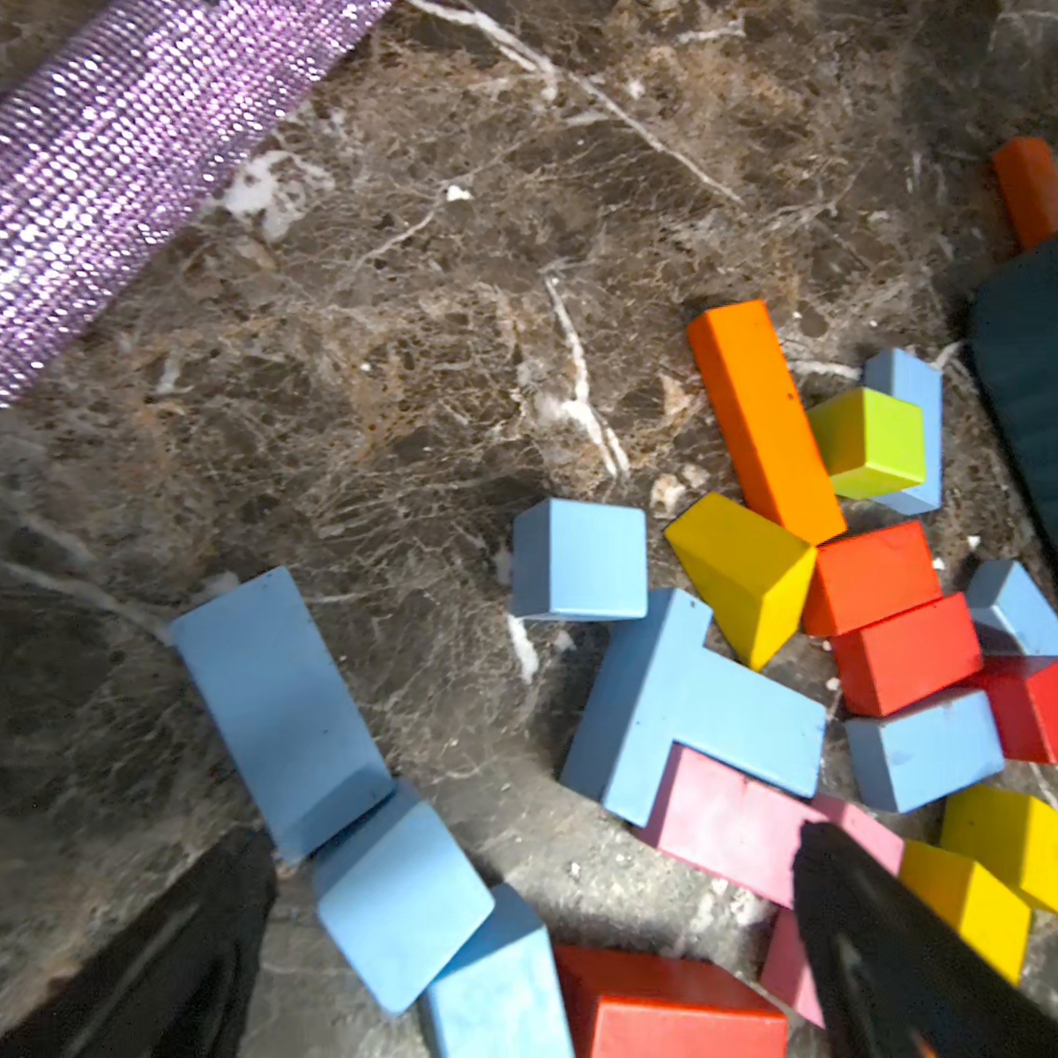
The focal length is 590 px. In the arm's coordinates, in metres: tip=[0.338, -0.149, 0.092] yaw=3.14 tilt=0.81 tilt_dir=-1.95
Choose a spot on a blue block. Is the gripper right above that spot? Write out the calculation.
Blue block: pixel (259, 663)
Going straight down, the gripper lands at: (424, 783)
Offset right in the image ~ -0.044 m
Offset up in the image ~ 0.030 m
Image right, in the arm's axes = (cos(yaw), sin(yaw)) = (cos(3.14), sin(3.14)) = (-1.000, 0.002)
Image up, in the arm's axes = (-sin(yaw), cos(yaw)) = (-0.002, -1.000)
Move = offset right * image right + offset up * image up = -0.044 * (-1.000, 0.002) + 0.030 * (-0.002, -1.000) = (0.044, -0.030) m
New position = tip + move = (0.338, -0.149) + (0.044, -0.030) = (0.382, -0.179) m
Distance to move = sqrt(0.044**2 + (-0.030)**2) = 0.053 m
Lined up (within 0.02 m)? 0.053 >= 0.02, so no
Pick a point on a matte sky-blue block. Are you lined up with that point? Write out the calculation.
Matte sky-blue block: pixel (400, 890)
Going straight down, the gripper lands at: (424, 783)
Offset right in the image ~ -0.011 m
Offset up in the image ~ -0.016 m
Image right, in the arm's axes = (cos(yaw), sin(yaw)) = (cos(3.14), sin(3.14)) = (-1.000, 0.002)
Image up, in the arm's axes = (-sin(yaw), cos(yaw)) = (-0.002, -1.000)
Move = offset right * image right + offset up * image up = -0.011 * (-1.000, 0.002) + (-0.016) * (-0.002, -1.000) = (0.011, 0.016) m
New position = tip + move = (0.338, -0.149) + (0.011, 0.016) = (0.349, -0.133) m
Distance to move = sqrt(0.011**2 + 0.016**2) = 0.019 m
Lined up (within 0.02 m)? 0.019 < 0.02, so yes
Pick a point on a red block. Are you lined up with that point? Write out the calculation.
Red block: pixel (900, 659)
Going straight down, the gripper lands at: (424, 783)
Offset right in the image ~ 0.170 m
Offset up in the image ~ 0.032 m
Image right, in the arm's axes = (cos(yaw), sin(yaw)) = (cos(3.14), sin(3.14)) = (-1.000, 0.002)
Image up, in the arm's axes = (-sin(yaw), cos(yaw)) = (-0.002, -1.000)
Move = offset right * image right + offset up * image up = 0.170 * (-1.000, 0.002) + 0.032 * (-0.002, -1.000) = (-0.170, -0.032) m
New position = tip + move = (0.338, -0.149) + (-0.170, -0.032) = (0.168, -0.181) m
Distance to move = sqrt((-0.170)**2 + (-0.032)**2) = 0.173 m
Lined up (within 0.02 m)? 0.173 >= 0.02, so no
